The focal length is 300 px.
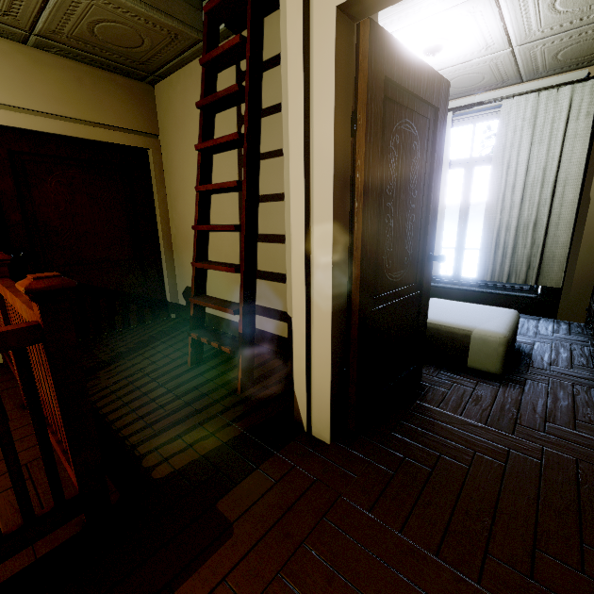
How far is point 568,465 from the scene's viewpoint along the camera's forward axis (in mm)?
1580

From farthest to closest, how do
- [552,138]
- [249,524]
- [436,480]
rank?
[552,138] > [436,480] > [249,524]

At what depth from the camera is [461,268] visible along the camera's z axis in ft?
14.6

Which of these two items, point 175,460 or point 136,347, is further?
point 136,347

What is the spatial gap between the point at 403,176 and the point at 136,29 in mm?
2551

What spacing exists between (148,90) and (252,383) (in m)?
3.51

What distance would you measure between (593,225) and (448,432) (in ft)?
11.0

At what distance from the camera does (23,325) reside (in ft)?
3.37

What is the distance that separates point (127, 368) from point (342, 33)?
9.34 feet

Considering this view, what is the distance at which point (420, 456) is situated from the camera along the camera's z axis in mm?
1652

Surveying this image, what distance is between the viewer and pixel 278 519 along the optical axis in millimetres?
1317

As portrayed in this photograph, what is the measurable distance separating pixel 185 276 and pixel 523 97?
458cm

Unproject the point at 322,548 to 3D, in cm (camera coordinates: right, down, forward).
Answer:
(10, 100, 120)

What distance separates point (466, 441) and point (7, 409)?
3062 millimetres

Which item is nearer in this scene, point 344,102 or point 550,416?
point 344,102

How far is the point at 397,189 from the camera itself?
1742 millimetres

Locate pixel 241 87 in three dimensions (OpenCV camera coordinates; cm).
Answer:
(-37, -141, 203)

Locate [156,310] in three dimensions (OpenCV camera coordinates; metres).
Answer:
(-1.87, 0.18, 4.02)

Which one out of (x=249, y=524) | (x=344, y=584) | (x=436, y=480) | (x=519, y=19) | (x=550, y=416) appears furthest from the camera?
(x=519, y=19)

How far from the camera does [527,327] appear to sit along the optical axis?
3.55 meters

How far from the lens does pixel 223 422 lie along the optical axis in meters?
1.96

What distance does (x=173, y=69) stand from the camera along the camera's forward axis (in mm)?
3138

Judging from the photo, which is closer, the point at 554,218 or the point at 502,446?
the point at 502,446
